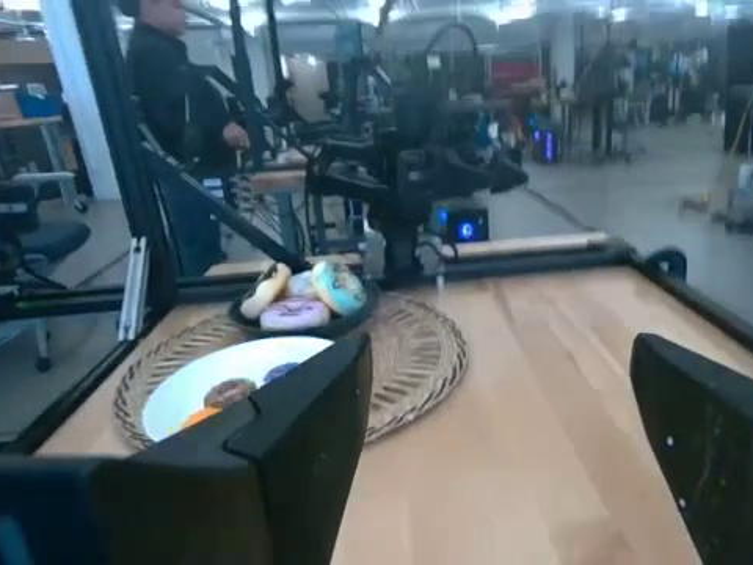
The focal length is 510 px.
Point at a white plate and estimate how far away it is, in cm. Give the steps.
Position in the image: (182, 399)
Edges: (144, 419), (292, 337)
Size in the image = sqrt((292 - 144)^2 + (419 - 337)^2) = 169 px
Physical size: about 16.7 cm
Distance from the camera = focal length * physical size / size in the image = 510 * 16.7 / 169 = 50.4 cm
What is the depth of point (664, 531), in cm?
34.4
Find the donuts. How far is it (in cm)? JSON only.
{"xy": [306, 294], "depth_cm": 67.1}
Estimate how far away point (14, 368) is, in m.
2.193
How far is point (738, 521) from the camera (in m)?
0.074
